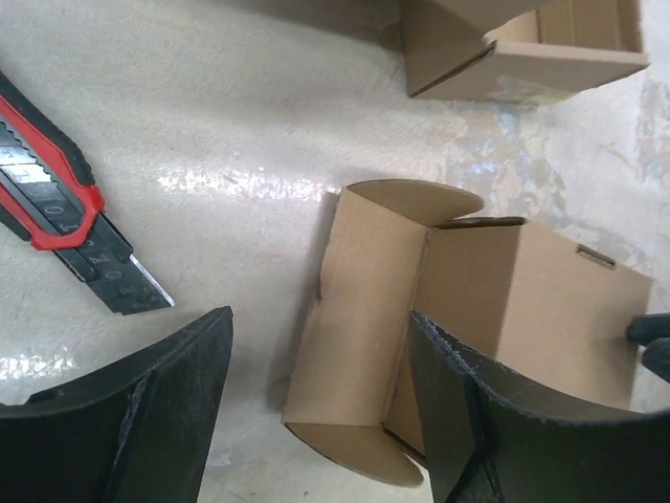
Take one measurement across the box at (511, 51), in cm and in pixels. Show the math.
Actual size ≈ 11.6 cm
Edge pixels: (405, 51), (643, 51)
Size in pixels = 643 - 405 = 238 px
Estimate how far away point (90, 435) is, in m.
0.064
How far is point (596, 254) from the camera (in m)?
0.185
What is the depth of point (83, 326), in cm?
14.9
